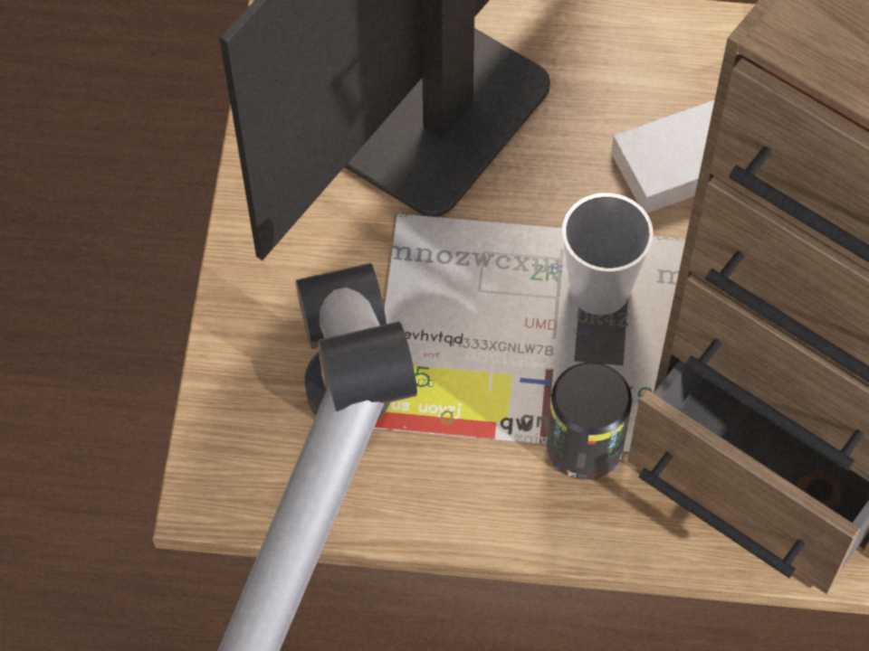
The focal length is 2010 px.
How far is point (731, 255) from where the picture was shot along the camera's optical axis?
160.3 centimetres

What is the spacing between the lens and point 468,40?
6.555ft

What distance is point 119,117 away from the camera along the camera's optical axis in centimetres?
323.6

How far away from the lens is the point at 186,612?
9.322 ft

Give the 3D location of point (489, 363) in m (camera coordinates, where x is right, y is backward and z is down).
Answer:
(0.054, -1.977, 0.038)

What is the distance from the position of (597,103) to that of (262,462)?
533 mm

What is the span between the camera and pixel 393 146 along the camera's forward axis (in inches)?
82.18

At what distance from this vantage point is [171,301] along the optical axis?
3076mm

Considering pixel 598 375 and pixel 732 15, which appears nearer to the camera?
pixel 598 375

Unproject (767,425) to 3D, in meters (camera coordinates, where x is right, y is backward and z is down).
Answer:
(0.319, -1.930, 0.096)

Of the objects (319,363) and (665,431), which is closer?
(665,431)

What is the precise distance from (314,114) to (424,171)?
0.255 m

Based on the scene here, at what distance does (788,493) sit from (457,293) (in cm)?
42.8

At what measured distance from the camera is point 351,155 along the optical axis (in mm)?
1973

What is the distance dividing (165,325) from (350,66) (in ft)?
4.176

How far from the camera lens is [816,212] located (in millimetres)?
1479

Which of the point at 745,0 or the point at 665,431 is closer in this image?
the point at 665,431
